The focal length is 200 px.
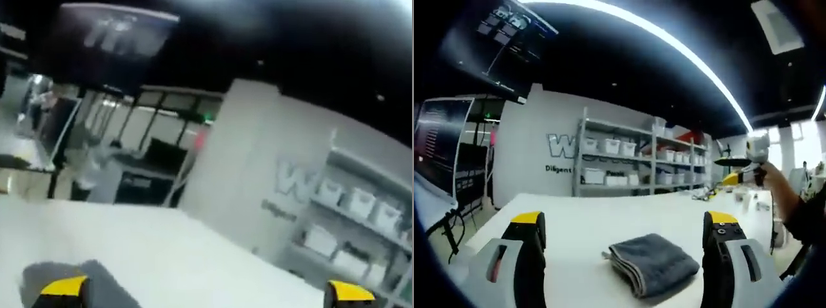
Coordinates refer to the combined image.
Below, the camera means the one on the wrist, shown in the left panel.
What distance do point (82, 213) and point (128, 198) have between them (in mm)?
1872

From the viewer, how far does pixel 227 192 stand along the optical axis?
9.208 ft

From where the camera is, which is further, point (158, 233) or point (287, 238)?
point (287, 238)

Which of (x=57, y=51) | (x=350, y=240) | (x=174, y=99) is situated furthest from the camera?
(x=174, y=99)

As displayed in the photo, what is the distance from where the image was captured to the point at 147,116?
15.489 feet

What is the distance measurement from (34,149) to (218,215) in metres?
2.526

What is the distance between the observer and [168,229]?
849 mm

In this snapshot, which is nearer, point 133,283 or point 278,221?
point 133,283

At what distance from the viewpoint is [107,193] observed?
7.241 ft

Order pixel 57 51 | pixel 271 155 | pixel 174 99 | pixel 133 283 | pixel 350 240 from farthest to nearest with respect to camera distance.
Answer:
pixel 174 99
pixel 271 155
pixel 350 240
pixel 57 51
pixel 133 283

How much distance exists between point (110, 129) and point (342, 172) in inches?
216.31

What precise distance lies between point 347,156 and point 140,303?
2.175m

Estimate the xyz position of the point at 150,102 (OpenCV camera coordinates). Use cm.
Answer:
(-137.8, -133.6, 481.8)

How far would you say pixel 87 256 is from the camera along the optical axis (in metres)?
0.402

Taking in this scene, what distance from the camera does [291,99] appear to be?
2.824m

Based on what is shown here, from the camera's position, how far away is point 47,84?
4.067 metres

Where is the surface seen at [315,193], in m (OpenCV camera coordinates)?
(1.215, 0.391, 1.971)

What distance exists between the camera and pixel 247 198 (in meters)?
2.733

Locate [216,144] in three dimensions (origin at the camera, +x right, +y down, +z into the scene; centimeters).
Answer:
(15.5, -13.5, 298.3)

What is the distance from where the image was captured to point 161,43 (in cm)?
60.6

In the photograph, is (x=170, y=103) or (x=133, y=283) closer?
(x=133, y=283)

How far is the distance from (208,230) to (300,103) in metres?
2.513

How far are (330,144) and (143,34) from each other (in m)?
1.982
